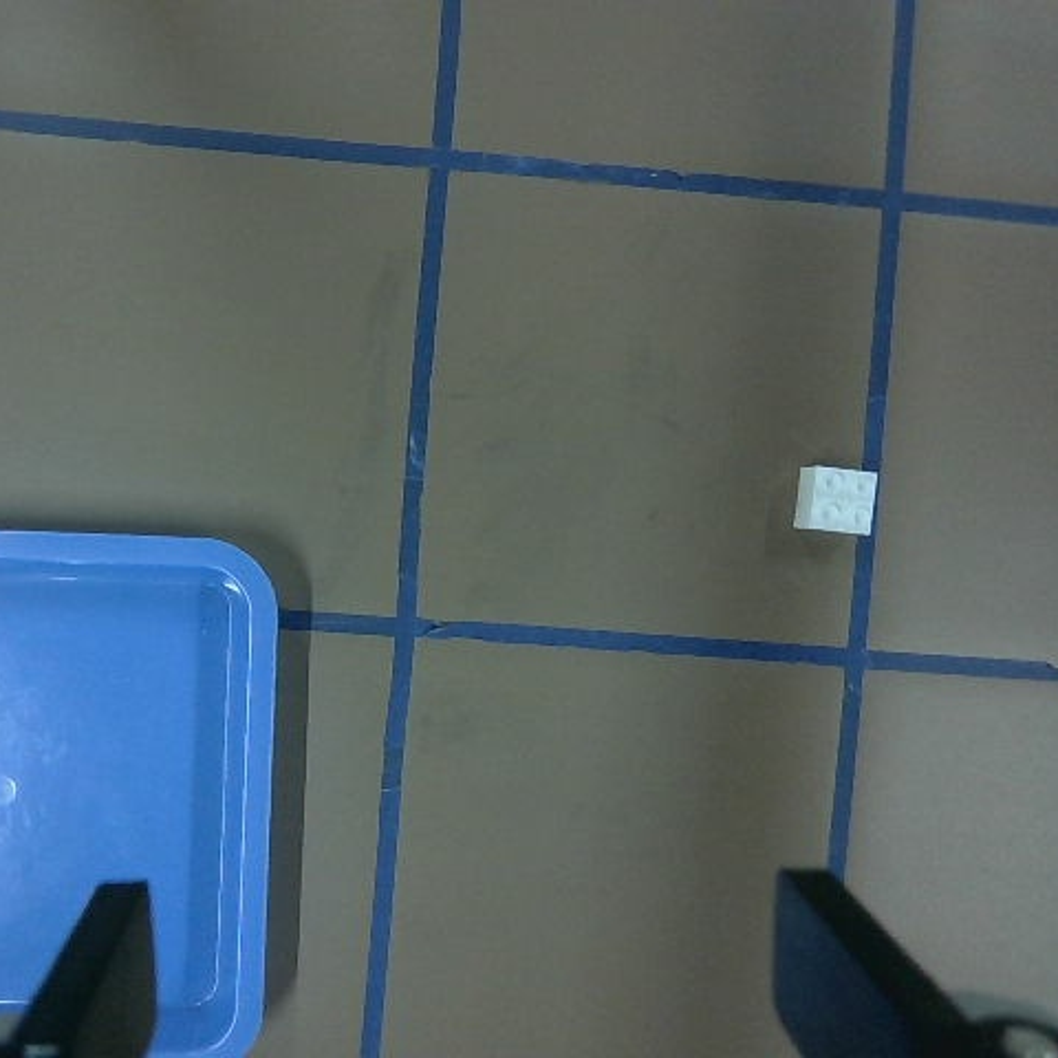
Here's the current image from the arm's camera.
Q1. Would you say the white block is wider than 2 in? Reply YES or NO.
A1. NO

